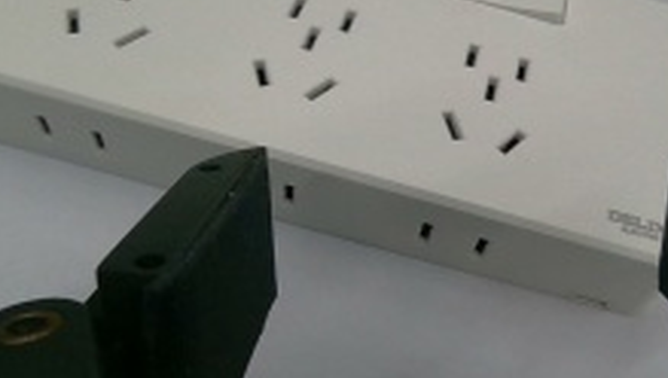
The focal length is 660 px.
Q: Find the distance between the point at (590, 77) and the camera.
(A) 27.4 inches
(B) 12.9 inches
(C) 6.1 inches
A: C
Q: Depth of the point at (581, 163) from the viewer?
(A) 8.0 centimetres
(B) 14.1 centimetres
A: B
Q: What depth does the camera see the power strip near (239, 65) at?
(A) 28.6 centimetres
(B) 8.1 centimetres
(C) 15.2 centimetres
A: C
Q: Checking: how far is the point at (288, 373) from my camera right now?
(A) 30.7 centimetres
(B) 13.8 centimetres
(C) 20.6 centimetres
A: B
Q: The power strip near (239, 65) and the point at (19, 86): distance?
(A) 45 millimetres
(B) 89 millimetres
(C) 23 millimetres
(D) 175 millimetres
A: A
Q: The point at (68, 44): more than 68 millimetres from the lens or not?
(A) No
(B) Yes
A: B
